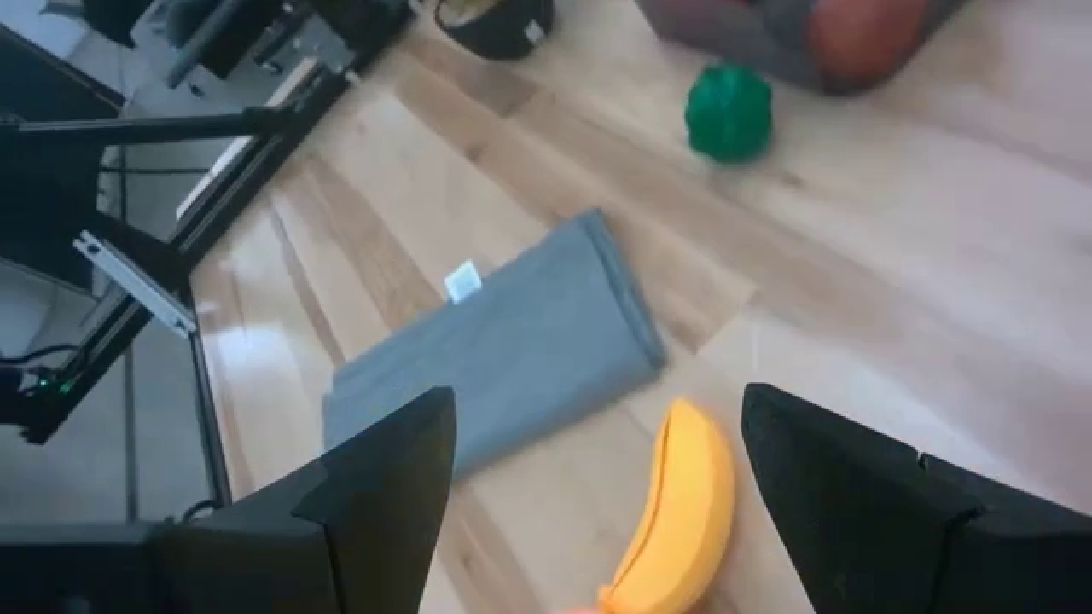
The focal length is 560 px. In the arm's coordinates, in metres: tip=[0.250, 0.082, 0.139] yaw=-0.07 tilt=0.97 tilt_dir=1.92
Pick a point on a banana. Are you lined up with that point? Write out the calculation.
Banana: pixel (685, 502)
Spot straight below the gripper: (769, 512)
Gap right in the image ≈ -0.026 m
Gap up in the image ≈ 0.002 m
Image right, in the arm's axes = (cos(yaw), sin(yaw)) = (cos(-0.07), sin(-0.07)) = (0.998, -0.070)
Image up, in the arm's axes = (-sin(yaw), cos(yaw)) = (0.070, 0.998)
Move = gap right × image right + gap up × image up = -0.026 × (0.998, -0.070) + 0.002 × (0.070, 0.998) = (-0.026, 0.004) m
Target = tip + move = (0.250, 0.082) + (-0.026, 0.004) = (0.224, 0.086) m
Distance to move = √((-0.026)² + 0.004²) = 0.026 m
Lined up (within 0.02 m)? 0.026 ≥ 0.02, so no
